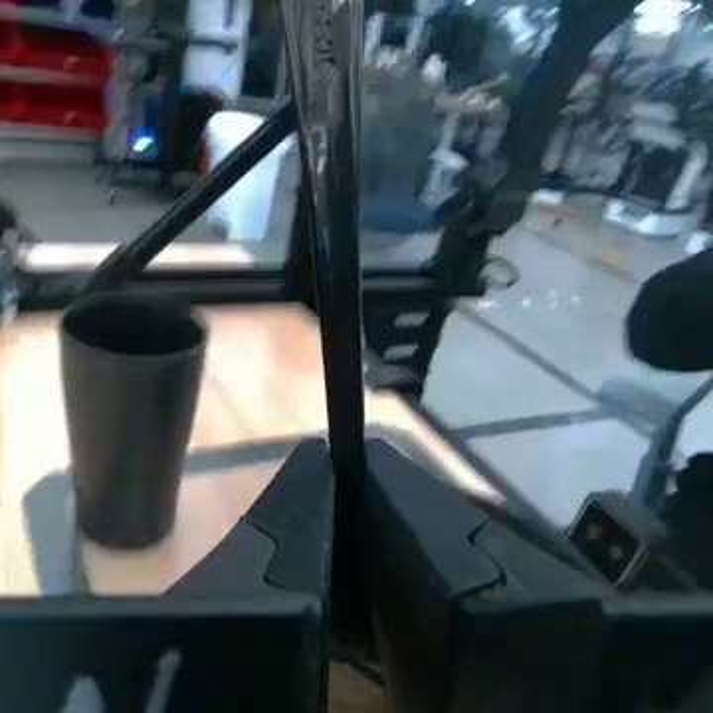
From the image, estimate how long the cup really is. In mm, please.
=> 144 millimeters
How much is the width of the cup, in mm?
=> 65 millimeters
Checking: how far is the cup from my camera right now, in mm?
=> 323 millimeters
